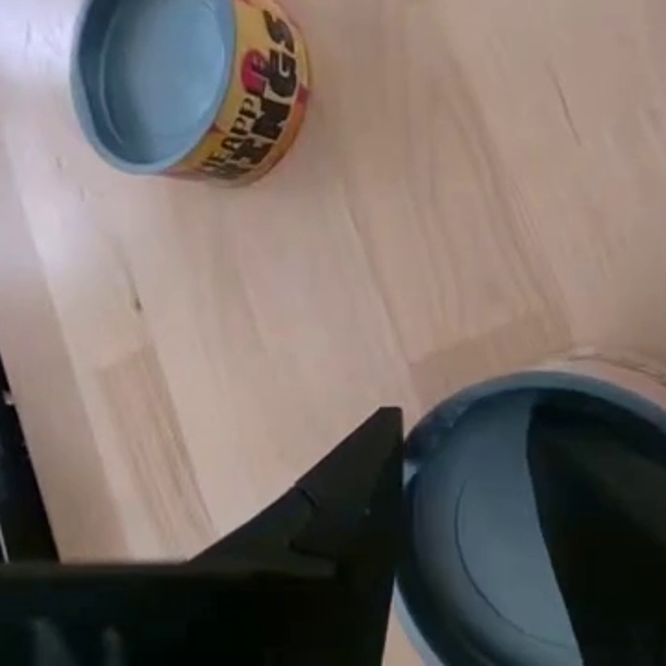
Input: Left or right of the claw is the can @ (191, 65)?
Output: Left.
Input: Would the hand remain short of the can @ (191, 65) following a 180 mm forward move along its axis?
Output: no
